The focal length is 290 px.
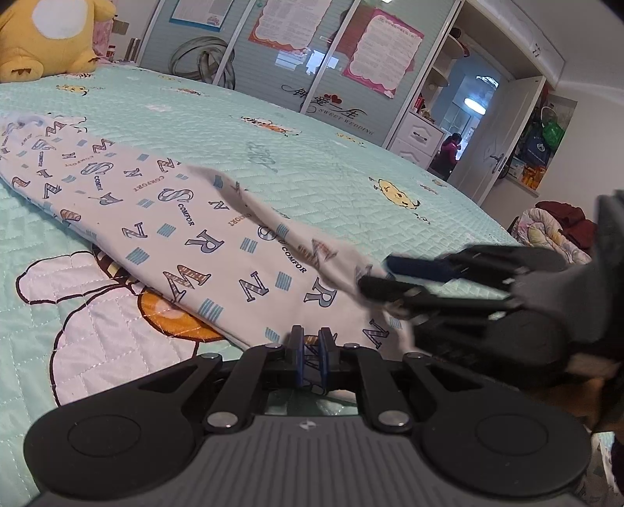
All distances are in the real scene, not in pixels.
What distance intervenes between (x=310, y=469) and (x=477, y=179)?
2.817 metres

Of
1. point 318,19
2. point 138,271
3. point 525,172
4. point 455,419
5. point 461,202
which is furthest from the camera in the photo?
point 525,172

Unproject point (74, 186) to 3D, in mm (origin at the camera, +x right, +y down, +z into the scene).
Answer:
(-167, -56, 151)

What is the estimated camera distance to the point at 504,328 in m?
0.109

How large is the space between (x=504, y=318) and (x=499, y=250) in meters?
0.076

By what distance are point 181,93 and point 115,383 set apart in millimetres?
736

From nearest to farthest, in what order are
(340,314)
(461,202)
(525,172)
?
(340,314) → (461,202) → (525,172)

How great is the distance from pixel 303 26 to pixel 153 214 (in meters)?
2.052

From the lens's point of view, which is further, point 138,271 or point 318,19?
point 318,19

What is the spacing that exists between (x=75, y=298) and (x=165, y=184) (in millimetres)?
124

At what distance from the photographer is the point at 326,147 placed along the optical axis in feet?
1.985

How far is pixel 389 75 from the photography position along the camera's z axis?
1687 millimetres

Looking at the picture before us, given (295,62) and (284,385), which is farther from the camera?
(295,62)

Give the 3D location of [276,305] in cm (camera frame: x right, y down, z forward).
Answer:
(-1.7, 2.2, 15.4)

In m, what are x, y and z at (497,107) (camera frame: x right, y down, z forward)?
(1.889, -1.563, 2.100)

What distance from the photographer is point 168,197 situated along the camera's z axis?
0.611 feet

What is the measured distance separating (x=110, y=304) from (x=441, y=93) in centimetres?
302.1

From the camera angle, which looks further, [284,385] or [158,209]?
[158,209]

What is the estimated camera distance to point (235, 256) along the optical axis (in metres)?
0.166

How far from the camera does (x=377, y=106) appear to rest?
182.6 centimetres

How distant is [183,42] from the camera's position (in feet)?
4.700

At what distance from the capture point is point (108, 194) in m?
0.163

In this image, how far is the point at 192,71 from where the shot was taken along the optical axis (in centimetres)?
158.1
